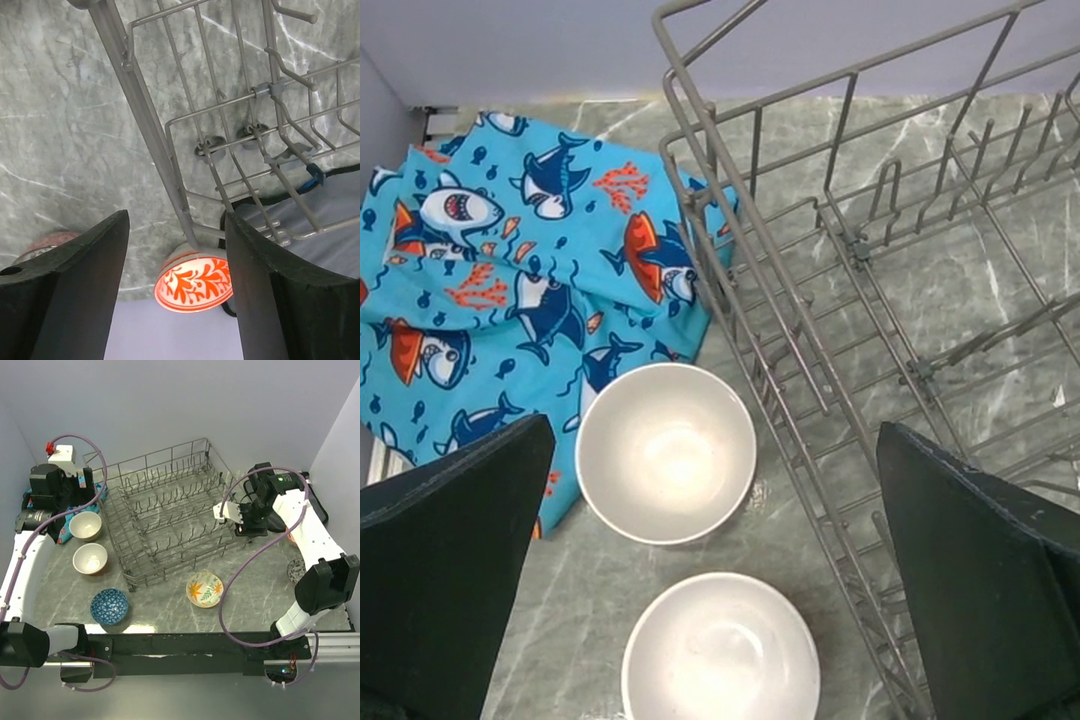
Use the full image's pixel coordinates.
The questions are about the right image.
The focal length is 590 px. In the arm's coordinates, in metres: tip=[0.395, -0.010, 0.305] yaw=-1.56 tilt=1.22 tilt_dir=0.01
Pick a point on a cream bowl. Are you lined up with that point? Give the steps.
Cream bowl: pixel (666, 453)
Spot straight below the gripper: (730, 513)
Offset right in the image ≈ -0.049 m
Offset up in the image ≈ 0.046 m
Image right, in the arm's axes = (cos(yaw), sin(yaw)) = (cos(-1.56), sin(-1.56)) = (0.011, -1.000)
Image up, in the arm's axes = (-sin(yaw), cos(yaw)) = (1.000, 0.011)
Move = offset right × image right + offset up × image up = -0.049 × (0.011, -1.000) + 0.046 × (1.000, 0.011) = (0.045, 0.050) m
Goal = tip + move = (0.395, -0.010) + (0.045, 0.050) = (0.440, 0.040) m
Length of the move = √(0.045² + 0.050²) = 0.067 m
Lined up (within 0.02 m)? 0.067 ≥ 0.02, so no
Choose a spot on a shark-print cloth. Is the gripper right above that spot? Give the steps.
Shark-print cloth: pixel (483, 285)
Spot straight below the gripper: (730, 513)
Offset right in the image ≈ -0.187 m
Offset up in the image ≈ 0.165 m
Image right, in the arm's axes = (cos(yaw), sin(yaw)) = (cos(-1.56), sin(-1.56)) = (0.011, -1.000)
Image up, in the arm's axes = (-sin(yaw), cos(yaw)) = (1.000, 0.011)
Move = offset right × image right + offset up × image up = -0.187 × (0.011, -1.000) + 0.165 × (1.000, 0.011) = (0.163, 0.189) m
Goal = tip + move = (0.395, -0.010) + (0.163, 0.189) = (0.558, 0.179) m
Length of the move = √(0.163² + 0.189²) = 0.250 m
Lined up (within 0.02 m)? 0.250 ≥ 0.02, so no
